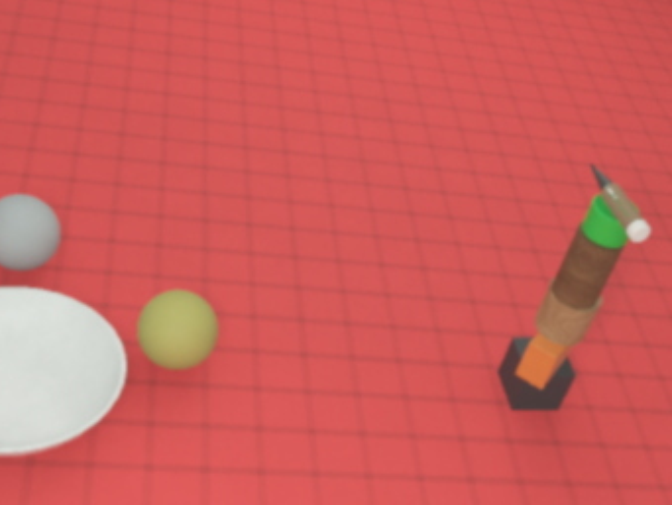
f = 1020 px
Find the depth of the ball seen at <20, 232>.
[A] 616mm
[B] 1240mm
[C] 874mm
C
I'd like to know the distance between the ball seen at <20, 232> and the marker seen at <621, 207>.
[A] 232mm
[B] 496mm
B
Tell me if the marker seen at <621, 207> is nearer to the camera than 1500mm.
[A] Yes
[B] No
A
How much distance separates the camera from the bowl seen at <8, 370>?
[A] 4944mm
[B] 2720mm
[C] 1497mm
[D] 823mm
D
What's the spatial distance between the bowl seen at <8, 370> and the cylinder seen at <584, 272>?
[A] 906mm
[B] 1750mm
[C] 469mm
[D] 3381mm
C
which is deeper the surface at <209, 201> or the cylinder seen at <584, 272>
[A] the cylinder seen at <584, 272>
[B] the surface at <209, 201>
B
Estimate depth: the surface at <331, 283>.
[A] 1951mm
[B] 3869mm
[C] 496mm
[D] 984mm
D
